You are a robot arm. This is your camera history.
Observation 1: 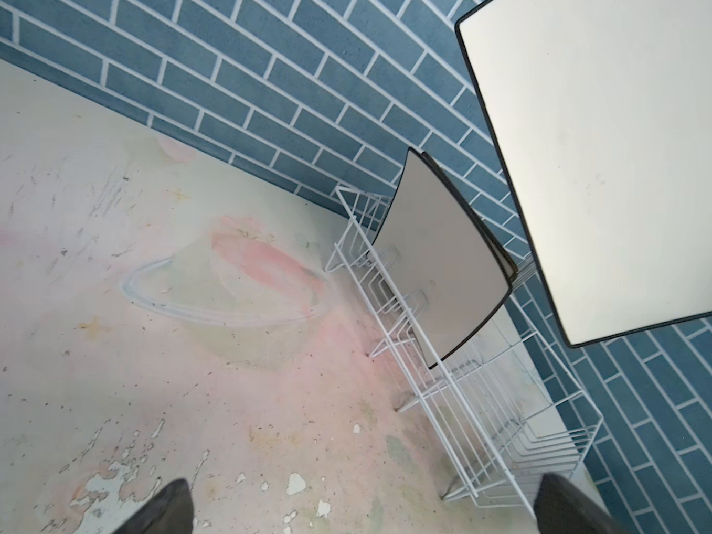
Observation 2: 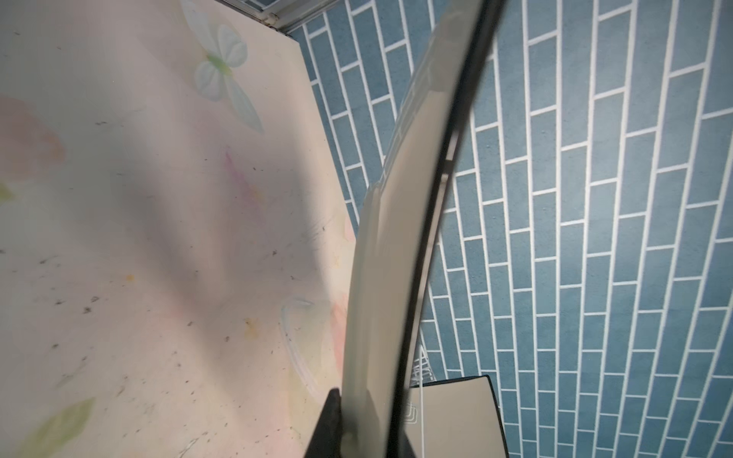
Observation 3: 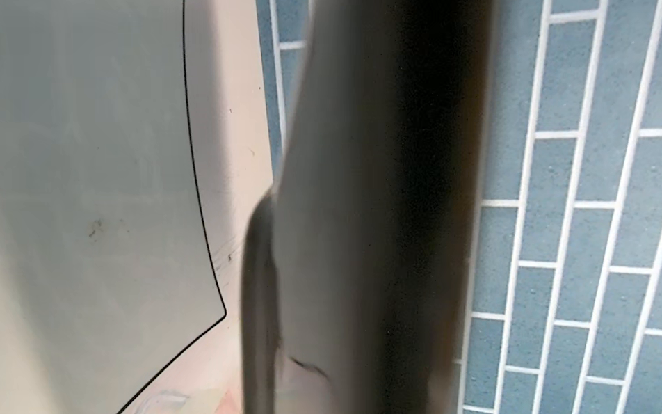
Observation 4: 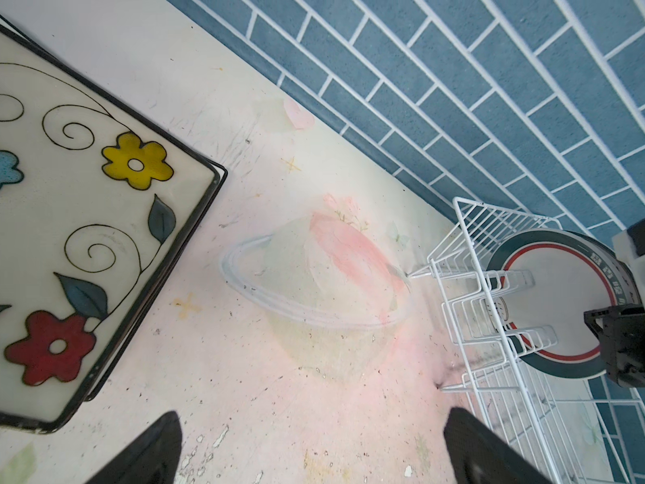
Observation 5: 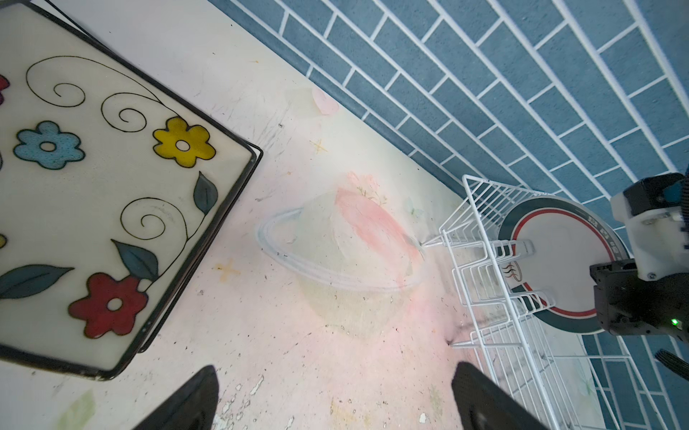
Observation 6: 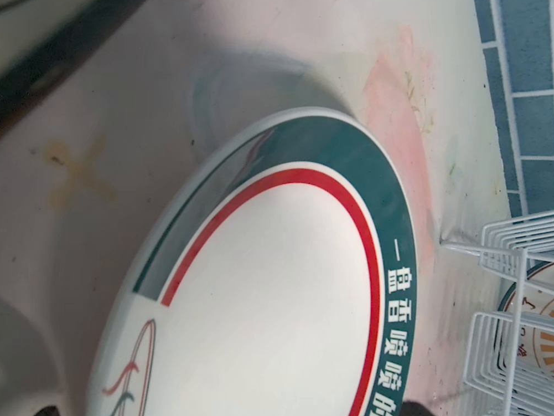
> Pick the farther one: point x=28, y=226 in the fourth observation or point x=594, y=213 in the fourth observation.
point x=594, y=213 in the fourth observation
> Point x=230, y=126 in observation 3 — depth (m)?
approximately 0.415 meters
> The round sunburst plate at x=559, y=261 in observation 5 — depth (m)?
approximately 0.378 meters
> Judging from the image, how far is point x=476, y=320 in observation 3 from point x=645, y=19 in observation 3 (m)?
approximately 0.298 meters
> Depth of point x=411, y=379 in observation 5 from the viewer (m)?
approximately 0.312 meters
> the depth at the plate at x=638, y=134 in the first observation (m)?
approximately 0.194 meters
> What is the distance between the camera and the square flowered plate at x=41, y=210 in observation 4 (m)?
approximately 0.181 meters
